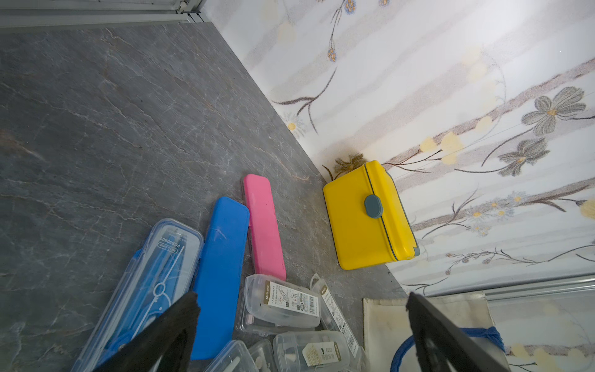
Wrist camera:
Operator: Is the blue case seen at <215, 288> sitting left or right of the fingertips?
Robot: Left.
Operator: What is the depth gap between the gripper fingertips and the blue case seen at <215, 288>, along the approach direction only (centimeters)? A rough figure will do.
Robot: 8 centimeters.
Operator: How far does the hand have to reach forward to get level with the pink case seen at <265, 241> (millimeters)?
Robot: 168 millimeters.
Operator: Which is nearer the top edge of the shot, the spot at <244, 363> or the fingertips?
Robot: The fingertips.
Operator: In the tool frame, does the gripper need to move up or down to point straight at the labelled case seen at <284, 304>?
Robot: Down.
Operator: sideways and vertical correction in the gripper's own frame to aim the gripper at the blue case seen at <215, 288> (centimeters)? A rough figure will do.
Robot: Left by 9 centimeters, down by 10 centimeters.
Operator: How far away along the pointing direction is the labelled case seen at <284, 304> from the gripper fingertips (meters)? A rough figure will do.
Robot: 0.10 meters.
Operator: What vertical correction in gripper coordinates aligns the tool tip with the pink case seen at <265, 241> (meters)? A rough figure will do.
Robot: Down by 0.11 meters.
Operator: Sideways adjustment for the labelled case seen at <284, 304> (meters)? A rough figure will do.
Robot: Left by 0.02 meters.
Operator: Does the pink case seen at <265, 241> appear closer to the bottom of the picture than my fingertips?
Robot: No.
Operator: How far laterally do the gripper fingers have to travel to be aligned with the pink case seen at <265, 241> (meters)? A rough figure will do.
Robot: Left by 0.05 meters.
